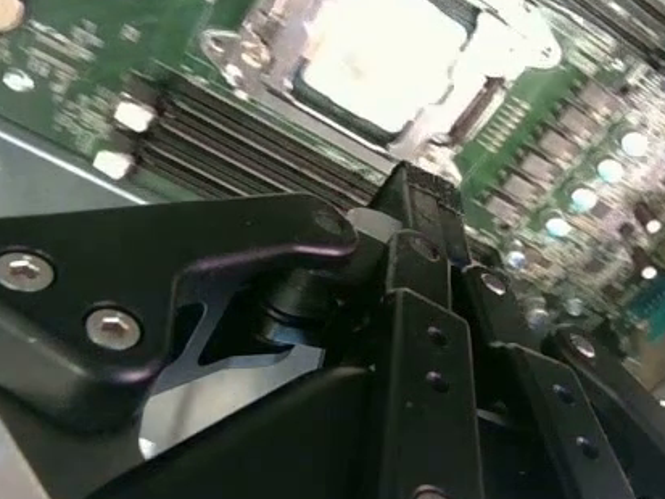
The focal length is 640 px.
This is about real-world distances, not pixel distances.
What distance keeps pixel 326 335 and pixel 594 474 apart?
5.3 centimetres

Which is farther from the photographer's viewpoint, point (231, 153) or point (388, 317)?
point (231, 153)

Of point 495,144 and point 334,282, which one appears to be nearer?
point 334,282

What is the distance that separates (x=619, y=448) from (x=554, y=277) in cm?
16.8

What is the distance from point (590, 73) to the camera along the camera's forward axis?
0.213 m

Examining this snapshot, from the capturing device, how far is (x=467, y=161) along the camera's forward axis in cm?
23.4

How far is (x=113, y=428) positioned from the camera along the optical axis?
75mm

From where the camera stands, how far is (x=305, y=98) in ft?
0.720

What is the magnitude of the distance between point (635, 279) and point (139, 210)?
0.229 meters

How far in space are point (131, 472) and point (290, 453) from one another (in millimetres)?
17

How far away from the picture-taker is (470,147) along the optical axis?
0.231 metres

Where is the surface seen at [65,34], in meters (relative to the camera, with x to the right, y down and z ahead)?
(-0.089, -0.072, 0.215)

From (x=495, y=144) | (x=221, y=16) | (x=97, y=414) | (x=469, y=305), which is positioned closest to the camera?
(x=97, y=414)

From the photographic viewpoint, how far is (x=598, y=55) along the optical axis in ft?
0.687

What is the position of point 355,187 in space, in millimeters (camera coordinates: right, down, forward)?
(9, -23, 241)

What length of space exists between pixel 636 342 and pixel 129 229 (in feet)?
0.804

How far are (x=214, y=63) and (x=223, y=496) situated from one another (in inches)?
7.00

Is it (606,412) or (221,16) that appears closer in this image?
(606,412)

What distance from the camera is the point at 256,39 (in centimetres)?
20.8

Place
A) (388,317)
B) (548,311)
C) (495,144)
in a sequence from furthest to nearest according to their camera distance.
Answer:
1. (548,311)
2. (495,144)
3. (388,317)

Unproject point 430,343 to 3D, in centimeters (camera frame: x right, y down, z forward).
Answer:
(1.4, 1.4, 9.2)

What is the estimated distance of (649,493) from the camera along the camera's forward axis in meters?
0.098

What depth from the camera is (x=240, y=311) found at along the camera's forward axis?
4.37 inches
